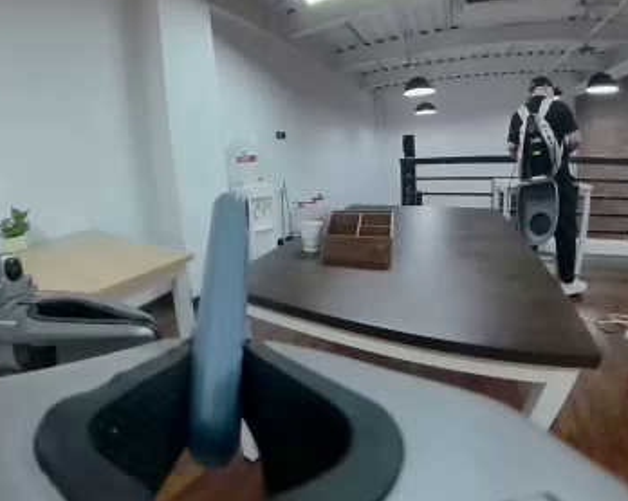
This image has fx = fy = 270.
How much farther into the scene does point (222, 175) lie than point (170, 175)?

Approximately 0.39 m.

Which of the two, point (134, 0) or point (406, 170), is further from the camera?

Point (406, 170).

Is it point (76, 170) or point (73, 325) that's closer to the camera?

Point (73, 325).

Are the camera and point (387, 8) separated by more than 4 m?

No.

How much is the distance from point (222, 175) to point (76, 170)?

Approximately 1.06 m.

